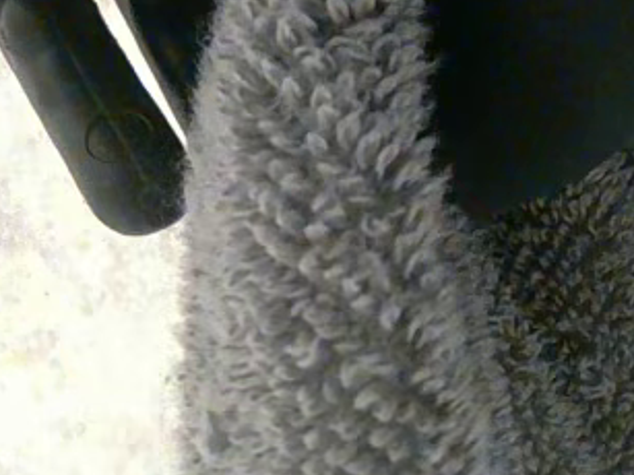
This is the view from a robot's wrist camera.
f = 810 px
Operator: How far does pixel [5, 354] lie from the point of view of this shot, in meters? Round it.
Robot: 0.66
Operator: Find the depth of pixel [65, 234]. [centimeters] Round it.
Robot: 66
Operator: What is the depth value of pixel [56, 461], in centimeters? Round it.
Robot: 67
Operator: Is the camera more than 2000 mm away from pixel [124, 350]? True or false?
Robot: False
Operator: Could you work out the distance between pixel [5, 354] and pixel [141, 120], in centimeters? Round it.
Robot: 58
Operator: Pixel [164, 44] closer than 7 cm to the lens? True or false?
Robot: False
